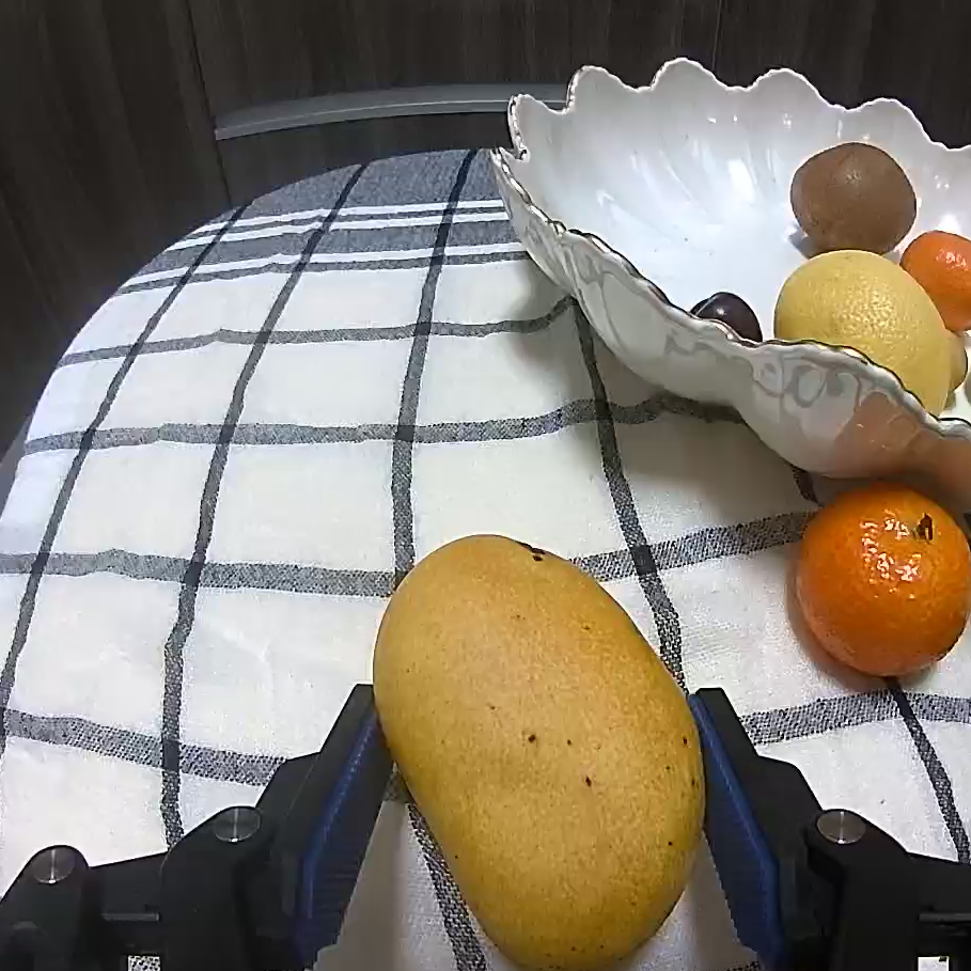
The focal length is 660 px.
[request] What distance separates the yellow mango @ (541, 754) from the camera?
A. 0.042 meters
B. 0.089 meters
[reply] B.
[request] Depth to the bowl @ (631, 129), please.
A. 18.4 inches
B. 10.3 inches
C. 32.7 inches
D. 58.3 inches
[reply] B.
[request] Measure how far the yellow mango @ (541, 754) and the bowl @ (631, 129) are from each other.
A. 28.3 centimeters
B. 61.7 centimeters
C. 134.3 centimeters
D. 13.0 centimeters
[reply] A.
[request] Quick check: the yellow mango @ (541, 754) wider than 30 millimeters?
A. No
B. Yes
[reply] B.
